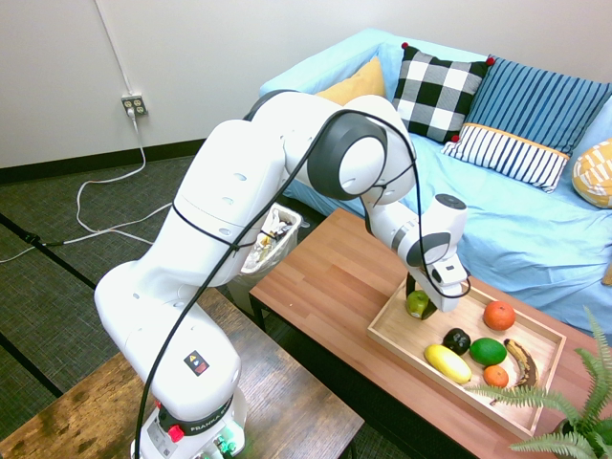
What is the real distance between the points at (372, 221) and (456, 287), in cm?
24.0
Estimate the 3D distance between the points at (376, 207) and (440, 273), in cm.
20.8
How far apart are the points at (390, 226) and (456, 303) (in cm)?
24.7
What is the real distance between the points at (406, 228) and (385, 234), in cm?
5.1
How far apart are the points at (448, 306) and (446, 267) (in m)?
0.092
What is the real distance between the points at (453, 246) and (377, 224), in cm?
17.8
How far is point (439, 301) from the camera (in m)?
0.863
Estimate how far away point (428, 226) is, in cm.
75.5
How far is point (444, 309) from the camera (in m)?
0.850
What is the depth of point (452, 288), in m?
0.832
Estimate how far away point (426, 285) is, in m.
0.909
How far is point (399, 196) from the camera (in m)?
0.600
